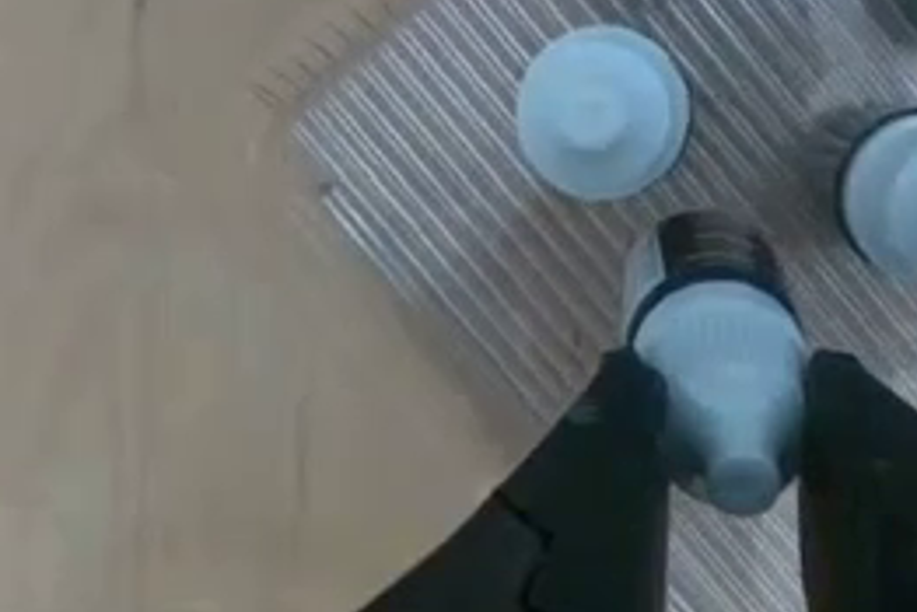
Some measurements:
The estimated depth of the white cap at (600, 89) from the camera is 109 millimetres.
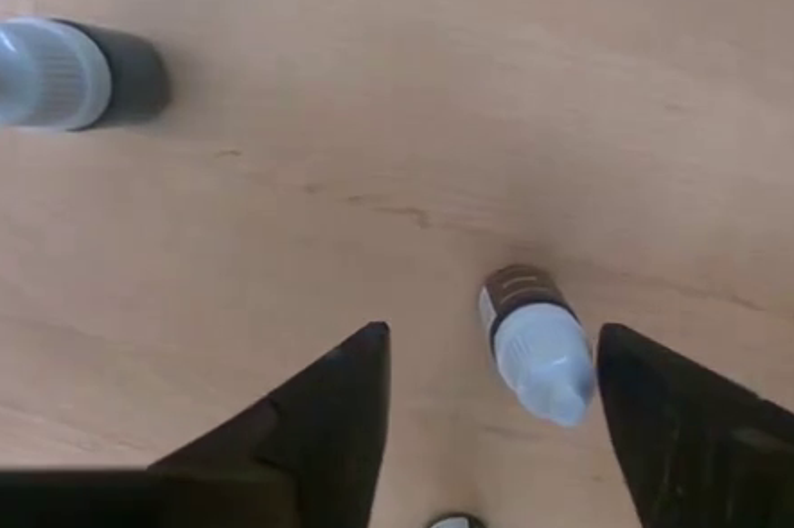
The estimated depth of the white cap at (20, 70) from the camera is 82 millimetres.
